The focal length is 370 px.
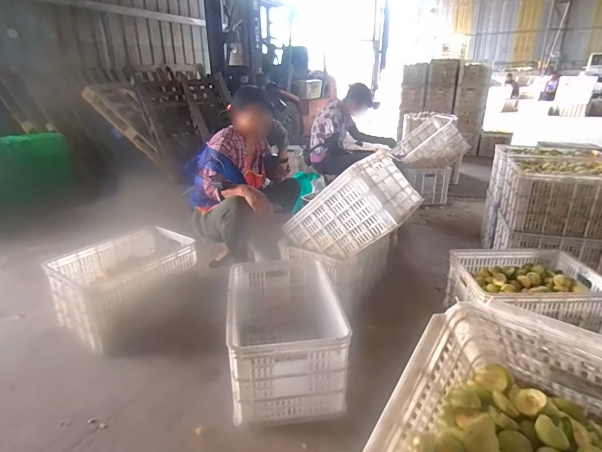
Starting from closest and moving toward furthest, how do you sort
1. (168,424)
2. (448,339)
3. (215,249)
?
(448,339) < (168,424) < (215,249)

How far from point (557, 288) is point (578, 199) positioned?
43.2cm

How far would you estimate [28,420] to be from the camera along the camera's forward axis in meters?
1.138

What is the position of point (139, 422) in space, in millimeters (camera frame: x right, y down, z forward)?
(-499, 603, 1161)

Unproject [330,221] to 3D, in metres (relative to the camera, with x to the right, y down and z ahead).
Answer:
(0.121, -0.021, 1.520)

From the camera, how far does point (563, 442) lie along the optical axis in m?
0.535

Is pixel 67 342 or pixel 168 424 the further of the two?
pixel 67 342

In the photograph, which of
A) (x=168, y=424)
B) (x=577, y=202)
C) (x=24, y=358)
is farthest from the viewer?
(x=577, y=202)

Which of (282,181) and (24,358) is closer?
(24,358)

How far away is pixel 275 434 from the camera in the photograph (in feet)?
3.698

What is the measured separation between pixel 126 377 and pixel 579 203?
1.912 meters

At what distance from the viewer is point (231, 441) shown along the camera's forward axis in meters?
1.109

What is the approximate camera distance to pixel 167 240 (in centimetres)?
183.1

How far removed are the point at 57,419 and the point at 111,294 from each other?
1.450 ft

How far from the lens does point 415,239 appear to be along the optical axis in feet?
7.551

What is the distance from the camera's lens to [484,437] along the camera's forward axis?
53.2cm

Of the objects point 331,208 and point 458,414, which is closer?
point 458,414

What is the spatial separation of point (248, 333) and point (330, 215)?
591 mm

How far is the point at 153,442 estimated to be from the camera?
3.637 feet

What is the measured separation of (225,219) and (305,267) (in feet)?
1.504

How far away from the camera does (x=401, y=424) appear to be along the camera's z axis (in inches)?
21.65

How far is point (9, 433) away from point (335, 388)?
0.960 meters

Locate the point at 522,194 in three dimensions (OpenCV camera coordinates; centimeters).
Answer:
(99.7, -14.1, 166.0)
